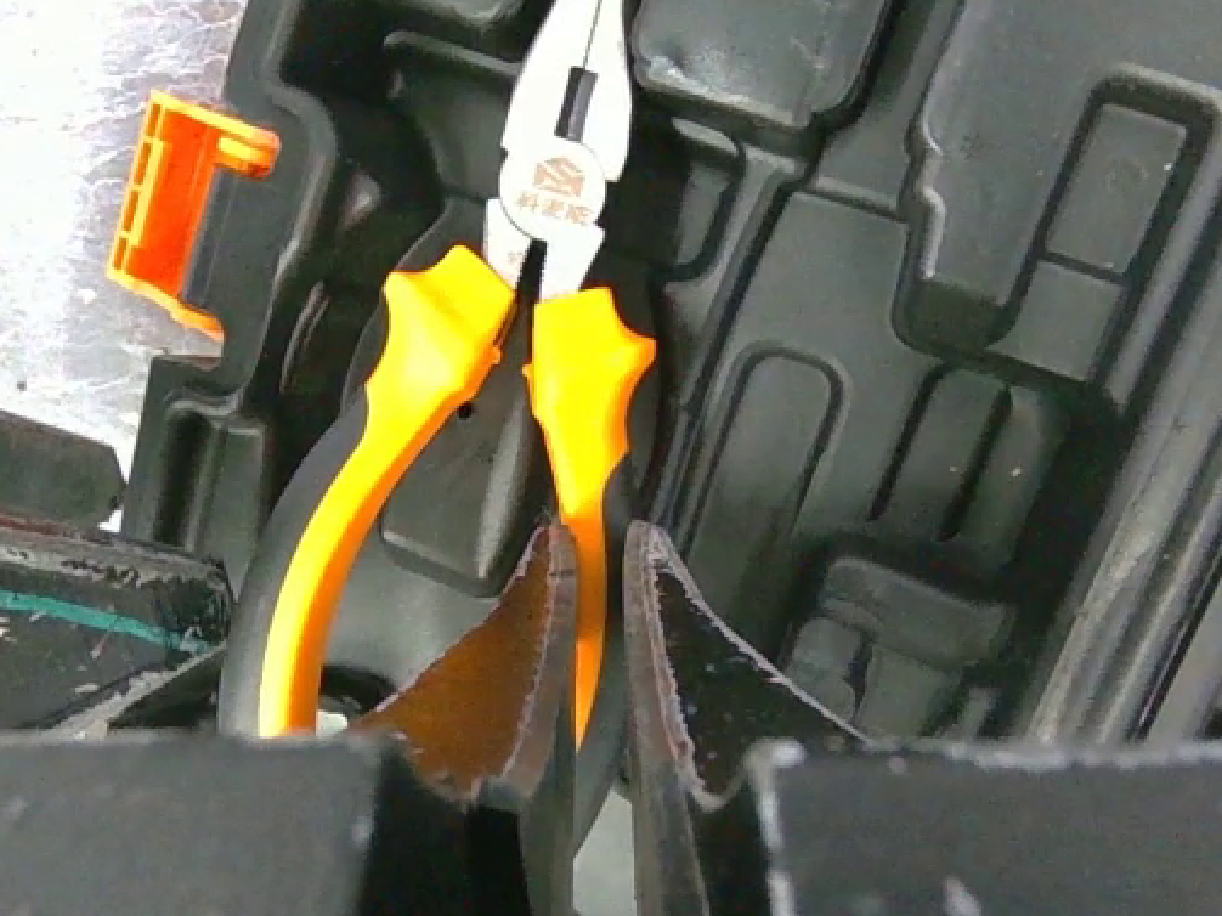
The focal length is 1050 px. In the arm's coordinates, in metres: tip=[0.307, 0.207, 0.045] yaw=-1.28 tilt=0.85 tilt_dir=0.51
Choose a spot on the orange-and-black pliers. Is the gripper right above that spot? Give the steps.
Orange-and-black pliers: at (450, 302)
Where the gripper would land: (615, 543)
Offset right in the image ≈ -0.021 m
Offset up in the image ≈ 0.035 m
Image right, in the arm's axes = (cos(yaw), sin(yaw)) = (cos(-1.28), sin(-1.28)) = (0.287, -0.958)
Image up, in the arm's axes = (-sin(yaw), cos(yaw)) = (0.958, 0.287)
Move = offset right × image right + offset up × image up = -0.021 × (0.287, -0.958) + 0.035 × (0.958, 0.287) = (0.028, 0.030) m
Goal = tip + move = (0.307, 0.207) + (0.028, 0.030) = (0.335, 0.237) m
Length of the move = √(0.028² + 0.030²) = 0.041 m
Lined up (within 0.02 m)? 0.041 ≥ 0.02, so no
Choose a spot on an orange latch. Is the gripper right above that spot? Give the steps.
Orange latch: at (178, 183)
Where the gripper would land: (615, 543)
Offset right in the image ≈ -0.086 m
Offset up in the image ≈ 0.059 m
Image right, in the arm's axes = (cos(yaw), sin(yaw)) = (cos(-1.28), sin(-1.28)) = (0.287, -0.958)
Image up, in the arm's axes = (-sin(yaw), cos(yaw)) = (0.958, 0.287)
Move = offset right × image right + offset up × image up = -0.086 × (0.287, -0.958) + 0.059 × (0.958, 0.287) = (0.032, 0.099) m
Goal = tip + move = (0.307, 0.207) + (0.032, 0.099) = (0.339, 0.306) m
Length of the move = √(0.032² + 0.099²) = 0.104 m
Lined up (within 0.02 m)? 0.104 ≥ 0.02, so no
